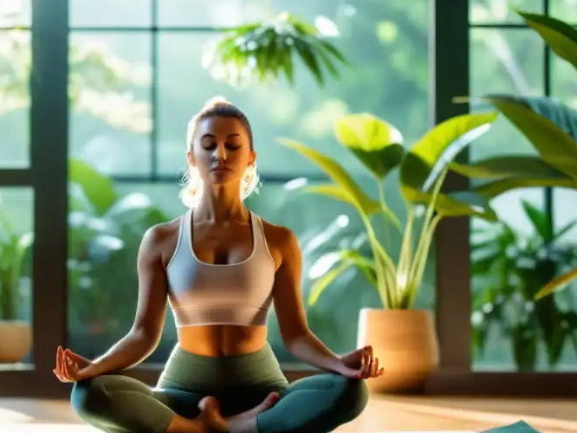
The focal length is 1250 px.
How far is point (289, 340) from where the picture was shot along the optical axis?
3398mm

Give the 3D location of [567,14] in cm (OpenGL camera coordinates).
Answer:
(129, 93, -579)

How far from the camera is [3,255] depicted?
573 centimetres

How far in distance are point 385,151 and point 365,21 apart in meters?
0.99

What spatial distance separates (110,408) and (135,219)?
2.89 metres

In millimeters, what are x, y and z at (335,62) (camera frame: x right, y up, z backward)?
(234, 764, -6205)

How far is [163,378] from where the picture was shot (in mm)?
3392

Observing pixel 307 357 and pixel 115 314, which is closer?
pixel 307 357

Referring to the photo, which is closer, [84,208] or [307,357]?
[307,357]

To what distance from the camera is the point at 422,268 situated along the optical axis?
17.9 ft

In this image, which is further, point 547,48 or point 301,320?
point 547,48

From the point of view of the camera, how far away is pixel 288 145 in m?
5.90

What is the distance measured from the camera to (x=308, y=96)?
6236 mm

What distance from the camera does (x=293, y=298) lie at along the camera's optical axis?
3.43m

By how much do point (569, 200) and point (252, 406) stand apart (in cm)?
296

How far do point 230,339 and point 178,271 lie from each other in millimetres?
234

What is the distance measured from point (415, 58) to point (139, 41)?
1.35 meters

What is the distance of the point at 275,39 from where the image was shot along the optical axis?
524 centimetres

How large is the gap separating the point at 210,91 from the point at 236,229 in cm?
273

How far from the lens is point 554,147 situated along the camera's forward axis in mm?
4698

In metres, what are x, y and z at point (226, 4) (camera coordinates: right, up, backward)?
(-0.30, 1.03, -6.03)
